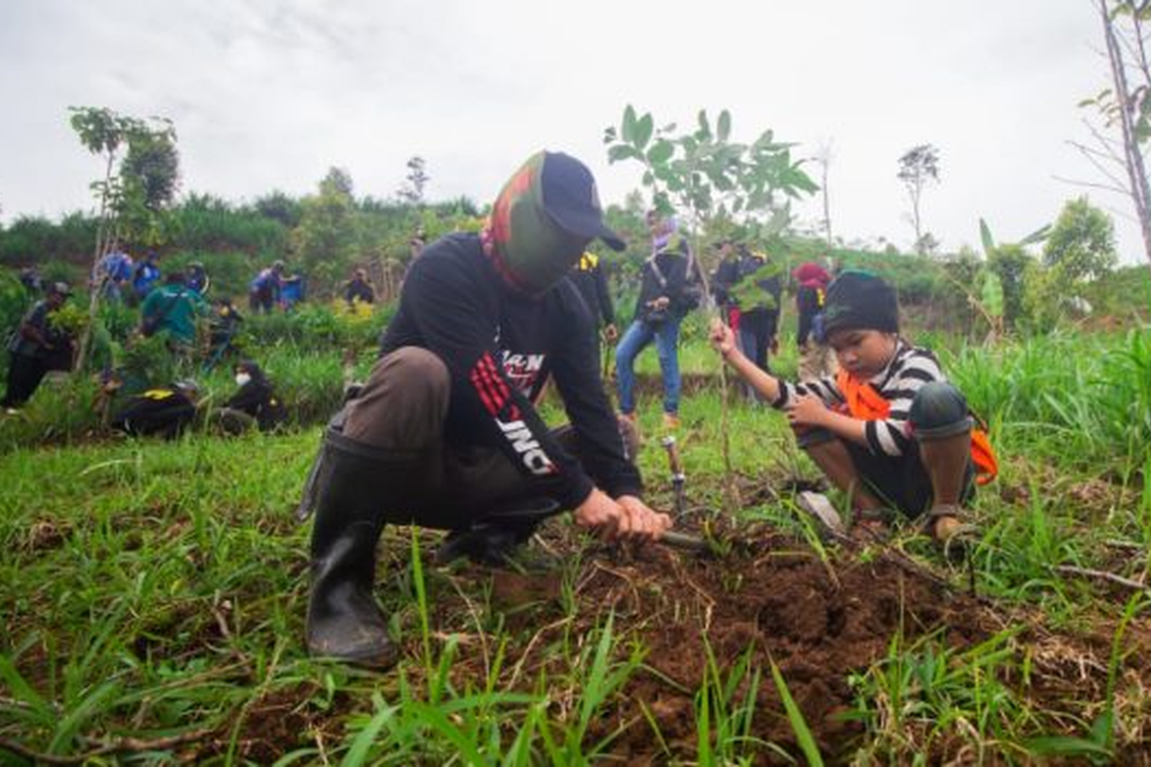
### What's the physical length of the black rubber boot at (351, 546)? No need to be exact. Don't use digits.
thirty-six centimetres

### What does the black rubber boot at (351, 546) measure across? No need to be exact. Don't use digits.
eleven centimetres

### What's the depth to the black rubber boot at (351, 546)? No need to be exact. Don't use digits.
one hundred twenty-nine centimetres

